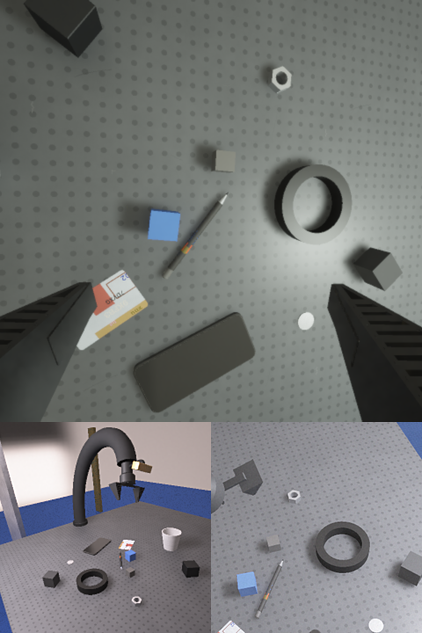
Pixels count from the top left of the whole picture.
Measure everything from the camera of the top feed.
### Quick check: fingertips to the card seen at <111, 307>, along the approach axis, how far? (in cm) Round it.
17cm.

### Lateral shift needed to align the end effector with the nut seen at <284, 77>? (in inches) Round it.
3in to the right.

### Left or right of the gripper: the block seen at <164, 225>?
Left.

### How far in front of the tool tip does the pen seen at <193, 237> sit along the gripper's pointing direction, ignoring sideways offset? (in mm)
214mm.

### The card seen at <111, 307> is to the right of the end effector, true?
No.

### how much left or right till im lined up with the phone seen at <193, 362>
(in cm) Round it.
5cm to the left.

